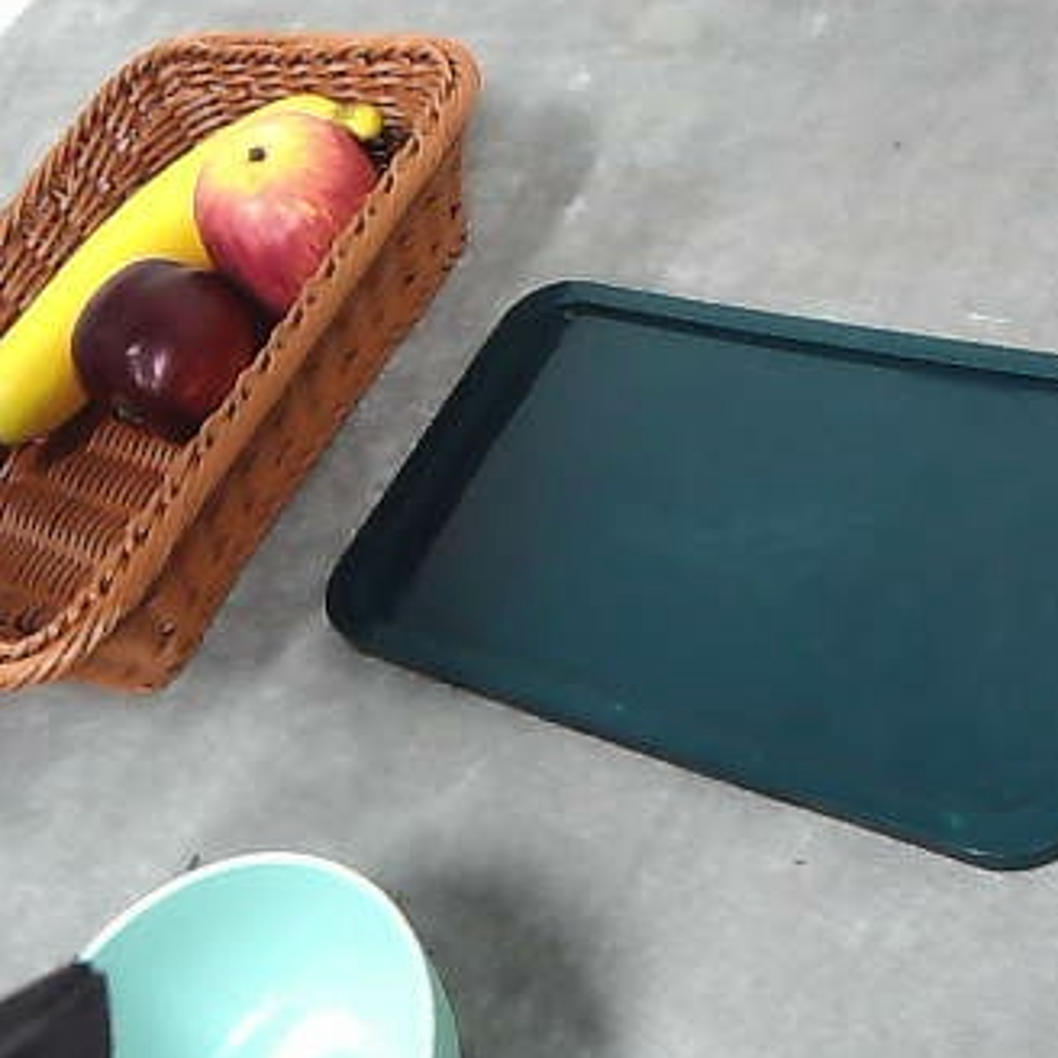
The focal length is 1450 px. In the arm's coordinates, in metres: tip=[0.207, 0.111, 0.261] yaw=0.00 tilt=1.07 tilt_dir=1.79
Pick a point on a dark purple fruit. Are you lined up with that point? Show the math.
Dark purple fruit: at (169, 346)
Going straight down, the gripper lands: below the picture
Error right in the picture ≈ -0.237 m
Error up in the picture ≈ 0.343 m
Picture right, in the arm's axes = (cos(yaw), sin(yaw)) = (cos(0.00), sin(0.00)) = (1.000, 0.000)
Picture up, in the arm's axes = (-sin(yaw), cos(yaw)) = (0.000, 1.000)
Move = error right × picture right + error up × picture up = -0.237 × (1.000, 0.000) + 0.343 × (0.000, 1.000) = (-0.237, 0.343) m
New position = tip + move = (0.207, 0.111) + (-0.237, 0.343) = (-0.030, 0.454) m
Distance to move = √((-0.237)² + 0.343²) = 0.417 m
Lined up (within 0.02 m)? 0.417 ≥ 0.02, so no
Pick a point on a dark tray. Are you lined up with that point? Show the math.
Dark tray: at (795, 562)
Going straight down, the gripper lands: below the picture
Error right in the picture ≈ -0.037 m
Error up in the picture ≈ 0.242 m
Picture right, in the arm's axes = (cos(yaw), sin(yaw)) = (cos(0.00), sin(0.00)) = (1.000, 0.000)
Picture up, in the arm's axes = (-sin(yaw), cos(yaw)) = (0.000, 1.000)
Move = error right × picture right + error up × picture up = -0.037 × (1.000, 0.000) + 0.242 × (0.000, 1.000) = (-0.037, 0.242) m
New position = tip + move = (0.207, 0.111) + (-0.037, 0.242) = (0.170, 0.353) m
Distance to move = √((-0.037)² + 0.242²) = 0.245 m
Lined up (within 0.02 m)? 0.245 ≥ 0.02, so no
